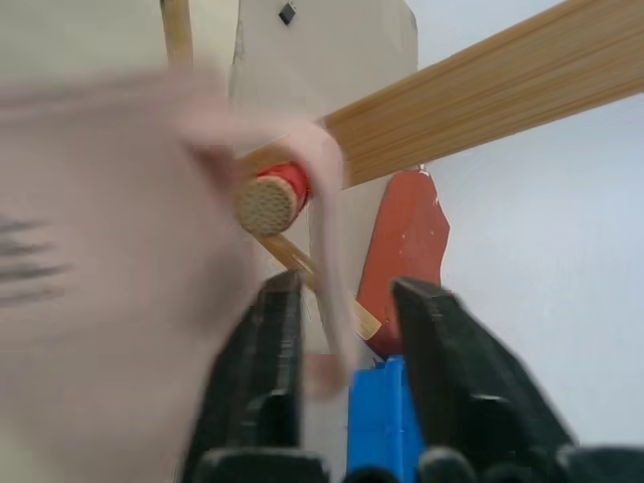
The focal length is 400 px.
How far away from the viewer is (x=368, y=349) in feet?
1.383

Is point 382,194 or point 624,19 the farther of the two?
point 382,194

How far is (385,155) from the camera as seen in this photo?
0.386 ft

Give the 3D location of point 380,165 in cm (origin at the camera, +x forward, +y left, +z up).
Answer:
(11.9, -1.9, 2.3)

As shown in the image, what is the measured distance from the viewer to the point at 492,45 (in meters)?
0.094

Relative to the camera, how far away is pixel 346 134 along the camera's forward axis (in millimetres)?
116

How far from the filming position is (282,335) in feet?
0.238

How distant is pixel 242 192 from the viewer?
0.098 meters

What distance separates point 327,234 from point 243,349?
48mm

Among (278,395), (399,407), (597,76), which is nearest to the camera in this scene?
(278,395)

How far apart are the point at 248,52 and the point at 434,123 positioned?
293 mm

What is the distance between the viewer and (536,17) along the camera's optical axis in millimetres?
88

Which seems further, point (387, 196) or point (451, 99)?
point (387, 196)

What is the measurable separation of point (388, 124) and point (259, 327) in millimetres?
70

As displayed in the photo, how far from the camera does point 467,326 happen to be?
7.5 centimetres

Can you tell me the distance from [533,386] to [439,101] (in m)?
0.074

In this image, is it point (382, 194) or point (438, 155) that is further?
point (382, 194)

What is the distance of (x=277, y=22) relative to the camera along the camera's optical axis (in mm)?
394

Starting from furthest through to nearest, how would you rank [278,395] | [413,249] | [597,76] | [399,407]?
1. [413,249]
2. [399,407]
3. [597,76]
4. [278,395]

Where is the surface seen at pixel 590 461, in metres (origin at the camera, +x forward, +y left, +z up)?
(0.051, -0.036, -0.029)

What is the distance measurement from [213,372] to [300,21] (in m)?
0.445

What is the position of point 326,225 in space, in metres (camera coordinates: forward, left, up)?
(0.110, -0.003, 0.004)

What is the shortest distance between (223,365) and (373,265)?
38.4 centimetres
